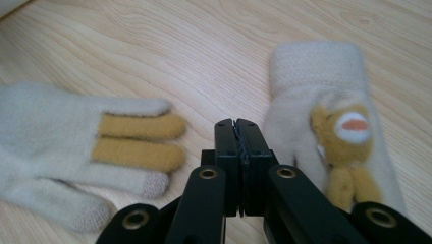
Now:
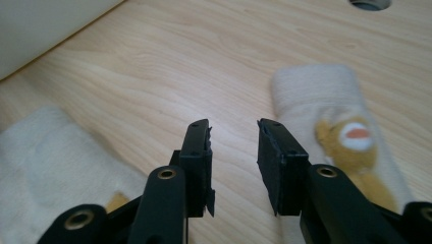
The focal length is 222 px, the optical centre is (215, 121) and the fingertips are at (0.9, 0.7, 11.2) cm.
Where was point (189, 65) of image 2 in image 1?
[182, 31]
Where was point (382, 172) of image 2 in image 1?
[374, 166]
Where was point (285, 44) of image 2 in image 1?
[292, 13]
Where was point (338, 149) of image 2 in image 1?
[332, 140]
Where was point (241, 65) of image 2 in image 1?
[240, 35]
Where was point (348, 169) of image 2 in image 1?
[339, 161]
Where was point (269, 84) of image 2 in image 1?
[268, 60]
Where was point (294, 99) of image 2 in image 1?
[293, 79]
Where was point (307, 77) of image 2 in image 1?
[310, 56]
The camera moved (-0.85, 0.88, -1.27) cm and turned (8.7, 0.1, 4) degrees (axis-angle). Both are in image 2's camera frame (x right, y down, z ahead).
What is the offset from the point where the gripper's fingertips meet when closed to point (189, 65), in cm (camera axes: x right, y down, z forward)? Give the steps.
Same point in image 1: (182, 31)
Lens distortion: small, but the parallax is too slight for a reliable depth
Estimated depth ≈ 24.5 cm
Right of the camera = (x - centre x) · depth / focal length = (189 - 215) · 24.5 / 222 = -2.9 cm
Down from the camera = (y - centre y) · depth / focal length = (65 - 121) · 24.5 / 222 = -6.2 cm
From the fingertips = (right, down, depth) - fingertips = (-2.9, -6.2, 24.5) - (0.9, 0.7, 11.2) = (-3.8, -6.9, 13.3) cm
Would the fingertips close on that exact spot? no
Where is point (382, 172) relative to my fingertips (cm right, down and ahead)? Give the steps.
Same point in image 1: (374, 166)
Lens distortion: small
With the camera's turn undone = (374, 166) rotated by (-8.7, -0.1, -4) degrees = (384, 190)
Shift in y = 190 - 172 = 18 px
Pixels from centre = 190 - 121 = 69 px
Depth = (focal length · move down - pixels from centre · move ahead) / shift = (222 · 0.88 - 69 · (-1.27)) / 18 = (195.36 - (-87.63)) / 18 = 282.99 / 18 = 15.7 cm
Right of the camera = (x - centre x) · depth / focal length = (382 - 215) · 15.7 / 222 = 11.8 cm
Down from the camera = (y - centre y) · depth / focal length = (172 - 121) · 15.7 / 222 = 3.6 cm
From the fingertips = (right, down, depth) - fingertips = (11.8, 3.6, 15.7) - (0.9, 0.7, 11.2) = (10.9, 2.9, 4.5) cm
Would the fingertips close on that exact spot? no
